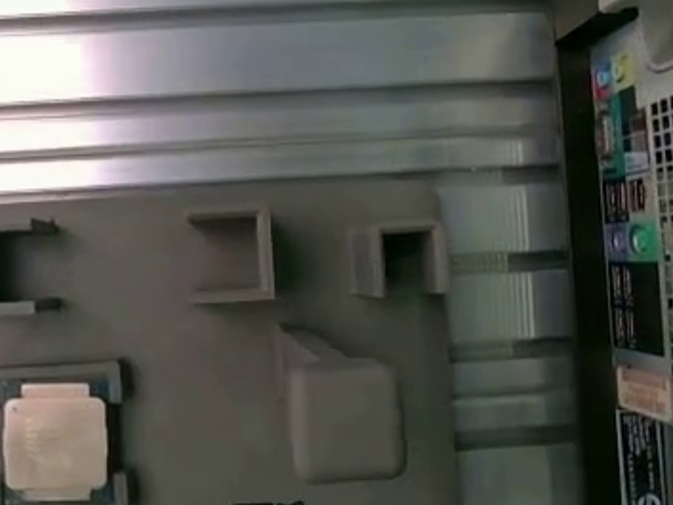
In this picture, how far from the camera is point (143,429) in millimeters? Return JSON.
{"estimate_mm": 325}
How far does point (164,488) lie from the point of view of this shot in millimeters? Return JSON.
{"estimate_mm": 326}
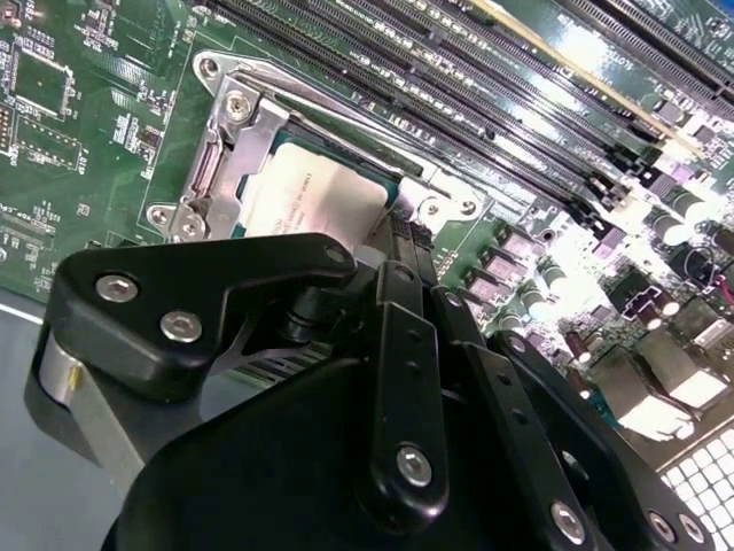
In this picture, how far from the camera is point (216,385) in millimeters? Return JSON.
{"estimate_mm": 198}
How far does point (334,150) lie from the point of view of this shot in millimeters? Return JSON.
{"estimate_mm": 144}
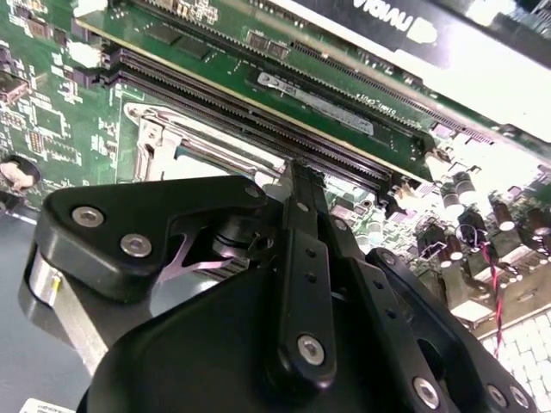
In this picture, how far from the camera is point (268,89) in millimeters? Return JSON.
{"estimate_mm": 123}
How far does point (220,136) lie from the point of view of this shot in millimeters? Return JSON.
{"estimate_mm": 167}
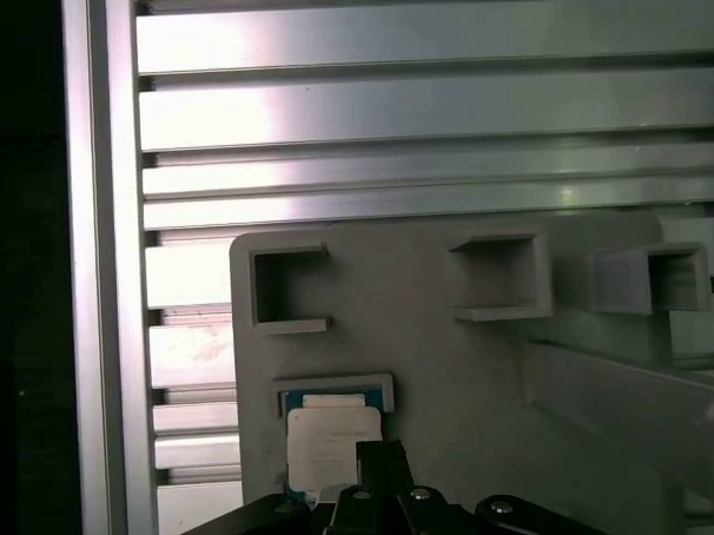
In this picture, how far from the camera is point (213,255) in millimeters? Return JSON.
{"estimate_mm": 236}
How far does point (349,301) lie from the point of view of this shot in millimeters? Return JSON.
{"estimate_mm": 231}
